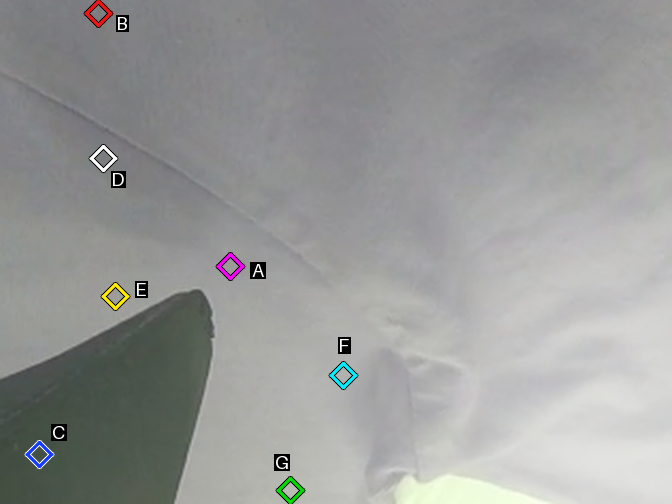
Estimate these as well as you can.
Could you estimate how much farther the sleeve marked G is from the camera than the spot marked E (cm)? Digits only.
3.8
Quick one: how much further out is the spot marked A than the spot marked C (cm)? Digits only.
8.3
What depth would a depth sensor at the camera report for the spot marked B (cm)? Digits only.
14.8
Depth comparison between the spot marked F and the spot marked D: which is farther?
spot marked F
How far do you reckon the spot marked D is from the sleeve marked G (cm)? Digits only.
10.3
